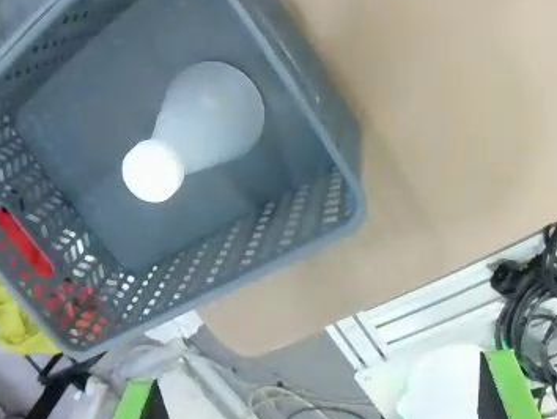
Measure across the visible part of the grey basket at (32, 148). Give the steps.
Actual size ≈ 22.5 cm
Edge pixels: (43, 17), (247, 282)
Size in pixels = √((247 - 43)² + (282 - 17)²) = 334 px
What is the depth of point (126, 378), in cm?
194.6
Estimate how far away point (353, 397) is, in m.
1.795
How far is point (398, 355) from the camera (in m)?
0.719
